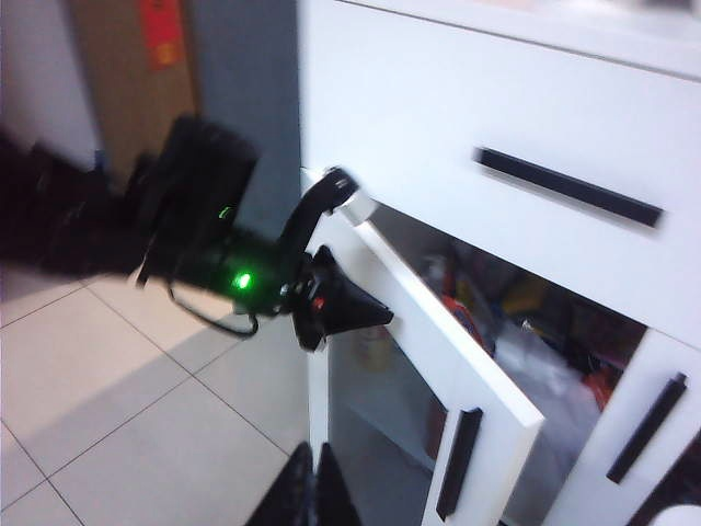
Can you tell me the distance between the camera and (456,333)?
1.266 ft

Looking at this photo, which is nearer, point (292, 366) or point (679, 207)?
point (679, 207)

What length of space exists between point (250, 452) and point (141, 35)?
132.2 cm

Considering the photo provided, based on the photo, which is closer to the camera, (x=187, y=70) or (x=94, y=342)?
(x=94, y=342)

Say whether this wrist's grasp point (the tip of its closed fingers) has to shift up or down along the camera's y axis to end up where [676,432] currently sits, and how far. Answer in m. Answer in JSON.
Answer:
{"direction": "down", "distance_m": 0.110}

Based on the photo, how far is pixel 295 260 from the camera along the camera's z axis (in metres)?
0.38

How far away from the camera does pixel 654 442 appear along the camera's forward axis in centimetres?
44.9

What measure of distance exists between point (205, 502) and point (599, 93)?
3.905 feet

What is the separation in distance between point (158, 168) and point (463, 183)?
0.861 ft

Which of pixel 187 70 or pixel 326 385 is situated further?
pixel 187 70

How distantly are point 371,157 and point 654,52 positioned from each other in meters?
0.27

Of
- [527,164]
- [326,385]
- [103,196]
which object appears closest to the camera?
[103,196]

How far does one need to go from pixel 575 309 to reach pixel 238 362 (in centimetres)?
98.3

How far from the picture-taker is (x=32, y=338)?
1.55 m

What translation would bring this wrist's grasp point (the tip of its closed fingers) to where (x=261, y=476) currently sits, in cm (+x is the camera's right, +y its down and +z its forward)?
(-22.6, 49.0, 113.4)

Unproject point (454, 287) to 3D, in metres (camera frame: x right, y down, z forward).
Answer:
(0.166, 0.045, 0.849)

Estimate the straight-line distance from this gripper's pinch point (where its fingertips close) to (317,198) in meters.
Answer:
0.29

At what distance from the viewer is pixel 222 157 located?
0.32 metres

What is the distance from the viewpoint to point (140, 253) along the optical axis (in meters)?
0.33

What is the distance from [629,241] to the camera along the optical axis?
0.38 m

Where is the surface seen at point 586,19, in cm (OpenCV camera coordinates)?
(16.3, -17.1, 35.4)

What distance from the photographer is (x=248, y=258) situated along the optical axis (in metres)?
0.36

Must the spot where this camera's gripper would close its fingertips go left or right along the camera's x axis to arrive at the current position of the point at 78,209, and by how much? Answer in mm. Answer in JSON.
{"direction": "left", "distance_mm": 160}

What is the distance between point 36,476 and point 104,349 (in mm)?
412

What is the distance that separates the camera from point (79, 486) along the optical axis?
1.19 m

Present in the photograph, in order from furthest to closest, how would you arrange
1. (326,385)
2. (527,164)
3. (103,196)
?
(326,385) → (527,164) → (103,196)

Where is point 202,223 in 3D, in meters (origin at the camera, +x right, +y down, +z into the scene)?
(-0.105, -0.026, 0.338)
